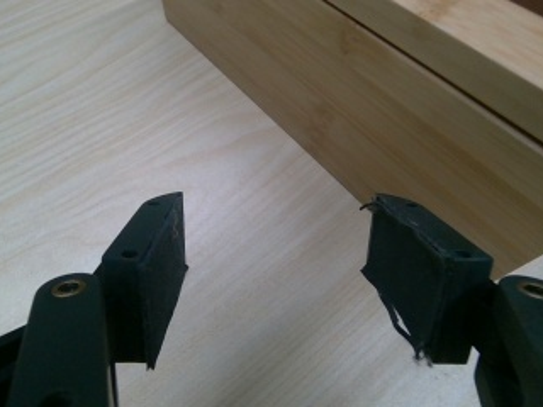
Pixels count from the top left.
Quick one: the box wall at pixel (397,128) or point (26,246), which is farther out from the camera?
Answer:
point (26,246)
Is point (294,105) at a shallower depth than point (482,143)? (yes/no)
Answer:
No.
Compared with point (141,116), is point (243,334) closer to the camera? (yes/no)
Answer:
Yes.
which one closer to camera, point (285,272) or point (87,41)?
Answer:
point (285,272)
Not the pixel distance, the real one: how far is point (294,105) from the box wall at pixel (397,128) in centimetres? Digits only.
Answer:
5.7
If you measured straight from point (243,334) to point (87,41) with a ruler, what would you get in centimetres? Digits only.
Answer:
20.2
